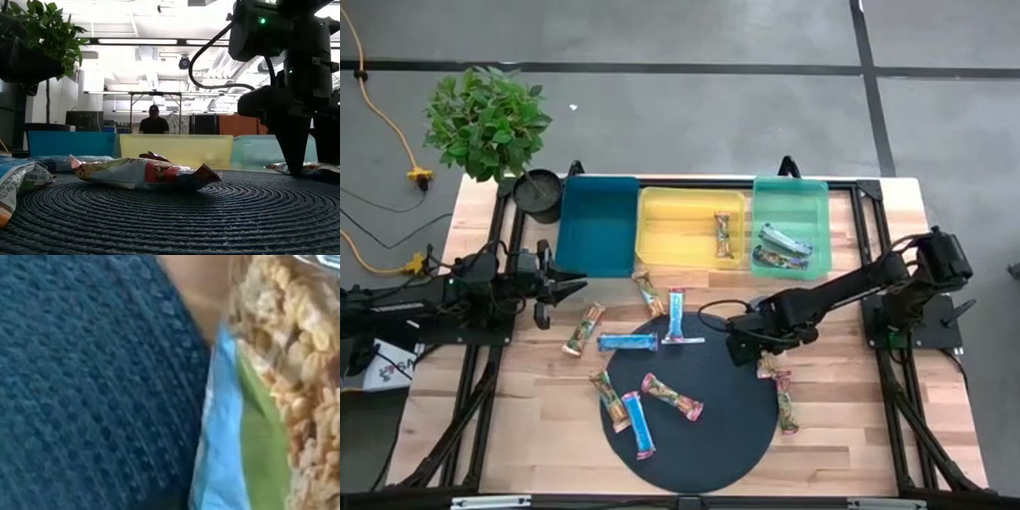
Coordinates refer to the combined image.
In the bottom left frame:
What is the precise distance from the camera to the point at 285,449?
83mm

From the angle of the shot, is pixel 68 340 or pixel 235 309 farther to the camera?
pixel 68 340

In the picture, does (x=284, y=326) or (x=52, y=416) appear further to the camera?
(x=52, y=416)

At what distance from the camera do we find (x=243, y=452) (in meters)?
0.09

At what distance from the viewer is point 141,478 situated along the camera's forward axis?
111 mm

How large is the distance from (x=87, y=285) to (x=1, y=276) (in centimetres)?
1.8

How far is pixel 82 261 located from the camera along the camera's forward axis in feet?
0.33

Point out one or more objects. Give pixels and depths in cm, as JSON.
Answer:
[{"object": "slim granola bar", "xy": [296, 412], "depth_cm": 8.2}]

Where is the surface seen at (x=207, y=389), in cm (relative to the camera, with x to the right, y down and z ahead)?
(0.8, 0.1, 9.4)

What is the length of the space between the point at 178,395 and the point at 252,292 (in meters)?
0.03

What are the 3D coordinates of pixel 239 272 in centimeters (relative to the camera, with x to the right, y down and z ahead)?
(1.2, -1.9, 8.2)

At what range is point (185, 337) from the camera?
100mm

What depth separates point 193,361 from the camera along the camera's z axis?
0.330ft

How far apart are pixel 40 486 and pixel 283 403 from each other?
0.07 meters

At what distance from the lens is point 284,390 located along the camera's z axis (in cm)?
8.2

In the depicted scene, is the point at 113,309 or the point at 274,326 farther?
the point at 113,309

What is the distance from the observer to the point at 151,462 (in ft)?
0.36
